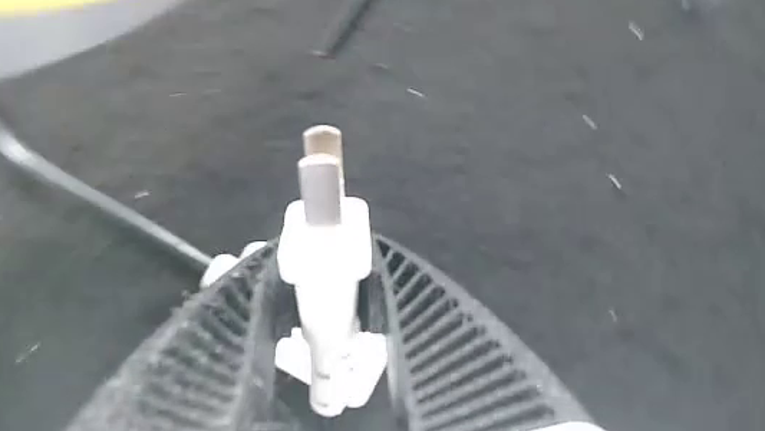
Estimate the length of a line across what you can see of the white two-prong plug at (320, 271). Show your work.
Real size ~ 1.6 cm
Endpoints: (279, 271), (371, 271)
Apparent size = 371 - 279 = 92 px
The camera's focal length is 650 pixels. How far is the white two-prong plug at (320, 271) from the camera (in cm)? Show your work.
Depth = focal length * real size / apparent size = 650 * 1.6 / 92 = 11.3 cm
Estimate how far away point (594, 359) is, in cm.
20.2
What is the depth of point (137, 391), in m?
0.086
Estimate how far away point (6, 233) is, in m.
0.194
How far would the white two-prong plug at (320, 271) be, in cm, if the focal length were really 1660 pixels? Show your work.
Depth = focal length * real size / apparent size = 1660 * 1.6 / 92 = 28.9 cm
